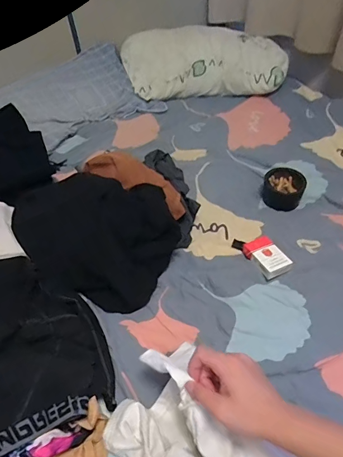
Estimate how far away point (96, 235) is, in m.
0.669
